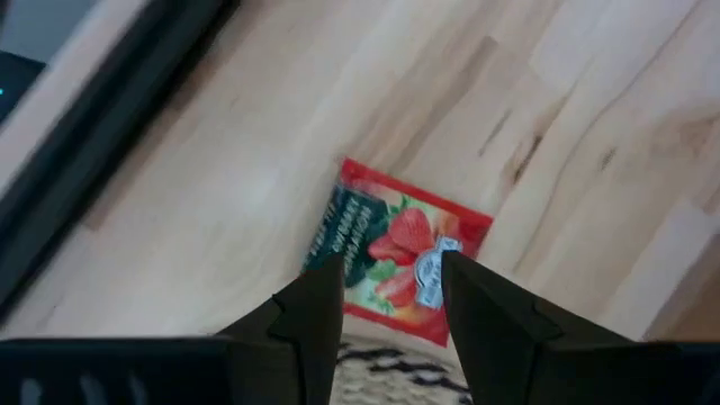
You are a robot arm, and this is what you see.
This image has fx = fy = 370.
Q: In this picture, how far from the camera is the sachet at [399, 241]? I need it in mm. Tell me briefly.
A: Close to 164 mm.
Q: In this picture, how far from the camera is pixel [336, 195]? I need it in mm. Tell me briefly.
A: Close to 160 mm.
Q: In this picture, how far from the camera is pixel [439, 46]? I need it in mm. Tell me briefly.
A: Close to 166 mm.
